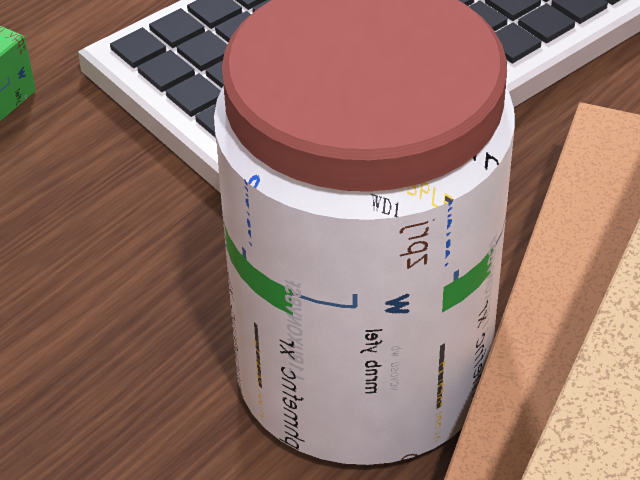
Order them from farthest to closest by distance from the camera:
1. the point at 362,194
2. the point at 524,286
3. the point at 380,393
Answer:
the point at 524,286 > the point at 380,393 > the point at 362,194

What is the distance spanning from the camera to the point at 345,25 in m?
0.426

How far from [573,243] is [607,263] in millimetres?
13

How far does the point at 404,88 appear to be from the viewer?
16.03 inches

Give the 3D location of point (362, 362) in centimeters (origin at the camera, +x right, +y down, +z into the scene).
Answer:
(1.2, 3.5, 44.4)

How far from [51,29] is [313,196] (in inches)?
10.86

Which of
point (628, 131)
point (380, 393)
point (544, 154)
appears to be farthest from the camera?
point (544, 154)

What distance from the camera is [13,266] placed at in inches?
21.64

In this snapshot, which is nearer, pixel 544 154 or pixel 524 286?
pixel 524 286

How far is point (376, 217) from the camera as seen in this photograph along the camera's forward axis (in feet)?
1.317

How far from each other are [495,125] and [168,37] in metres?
0.232

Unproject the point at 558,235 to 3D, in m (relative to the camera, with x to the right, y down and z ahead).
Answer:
(0.078, -0.001, 0.505)

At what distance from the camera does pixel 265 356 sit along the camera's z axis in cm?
46.1

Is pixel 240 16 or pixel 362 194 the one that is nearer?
pixel 362 194

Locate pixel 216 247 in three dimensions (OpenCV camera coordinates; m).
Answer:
(-0.037, 0.003, 0.554)

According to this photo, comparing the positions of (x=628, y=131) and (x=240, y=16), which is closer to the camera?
(x=628, y=131)

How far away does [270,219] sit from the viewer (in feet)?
1.359

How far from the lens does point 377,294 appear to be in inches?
16.64

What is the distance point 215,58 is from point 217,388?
0.152m

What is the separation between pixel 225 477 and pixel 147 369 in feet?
0.172

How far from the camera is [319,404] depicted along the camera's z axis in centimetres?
46.1

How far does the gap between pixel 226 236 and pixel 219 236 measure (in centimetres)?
10.8

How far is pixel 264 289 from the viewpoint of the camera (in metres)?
0.438
